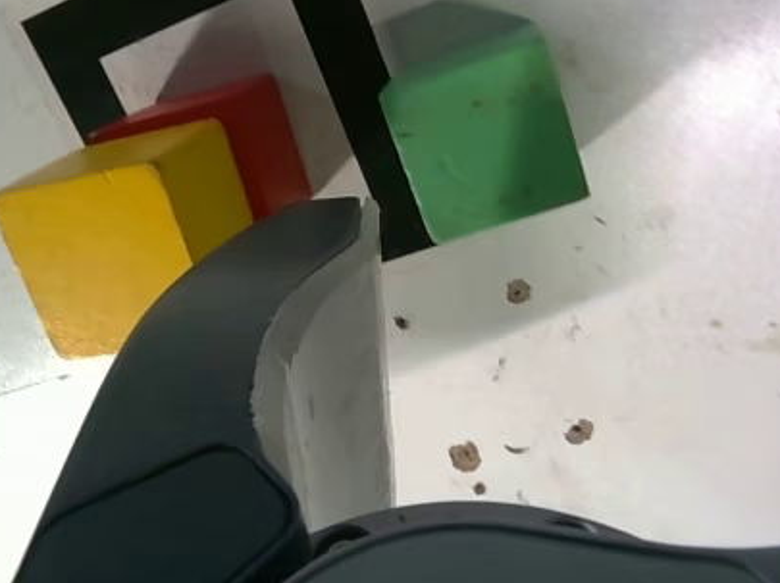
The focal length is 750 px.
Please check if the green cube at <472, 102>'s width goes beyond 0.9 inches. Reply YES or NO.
YES
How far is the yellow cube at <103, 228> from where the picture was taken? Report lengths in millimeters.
153
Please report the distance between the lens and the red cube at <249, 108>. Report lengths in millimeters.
192
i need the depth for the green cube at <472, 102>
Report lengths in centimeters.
17.3
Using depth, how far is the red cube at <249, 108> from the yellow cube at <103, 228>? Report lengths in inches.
2.2
